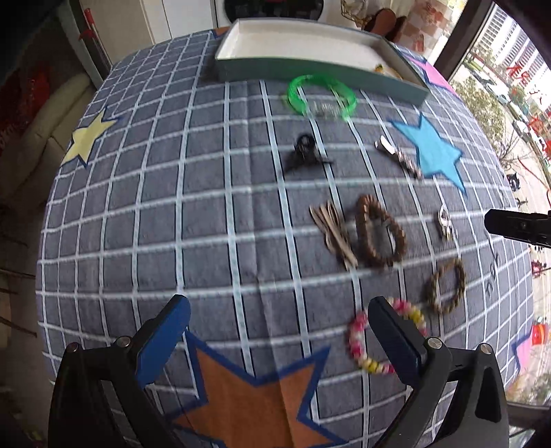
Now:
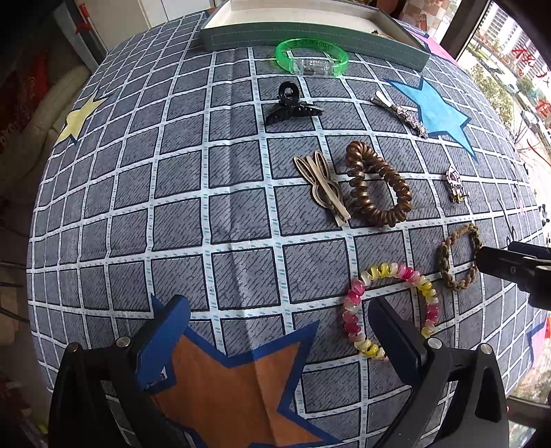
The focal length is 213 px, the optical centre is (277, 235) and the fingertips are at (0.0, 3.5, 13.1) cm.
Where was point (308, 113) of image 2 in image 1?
[321, 163]
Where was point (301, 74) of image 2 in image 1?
[313, 117]
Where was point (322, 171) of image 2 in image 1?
[334, 221]
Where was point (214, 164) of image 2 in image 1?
[238, 210]
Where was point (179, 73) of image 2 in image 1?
[193, 104]
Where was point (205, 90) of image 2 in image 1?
[222, 129]
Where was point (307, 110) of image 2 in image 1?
[321, 162]
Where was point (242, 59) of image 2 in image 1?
[256, 96]
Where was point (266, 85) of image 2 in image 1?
[282, 129]
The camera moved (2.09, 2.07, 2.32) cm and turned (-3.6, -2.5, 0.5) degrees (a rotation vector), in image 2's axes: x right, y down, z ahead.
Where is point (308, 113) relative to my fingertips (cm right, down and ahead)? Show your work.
Same point in image 1: (321, 163)
Lens distortion: too large to triangulate
Estimated depth ≈ 14.1 cm
Right of the camera ≈ 2.3 cm
Down from the camera ≈ -9.2 cm
Offset = (right, down, depth) − fingertips = (2.3, -9.2, 14.1) − (0.0, 3.5, 13.1) = (2.3, -12.7, 1.0) cm
If I closed now, would that point be between the fingertips? no
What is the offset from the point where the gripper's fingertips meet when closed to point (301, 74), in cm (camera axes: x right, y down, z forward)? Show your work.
Same point in image 1: (313, 117)
Lens distortion: too large to triangulate
Estimated depth ≈ 16.1 cm
Right of the camera ≈ 2.3 cm
Down from the camera ≈ -15.5 cm
Offset = (right, down, depth) − fingertips = (2.3, -15.5, 16.1) − (0.0, 3.5, 13.1) = (2.3, -19.0, 3.0) cm
If I closed now, would that point be between the fingertips? no
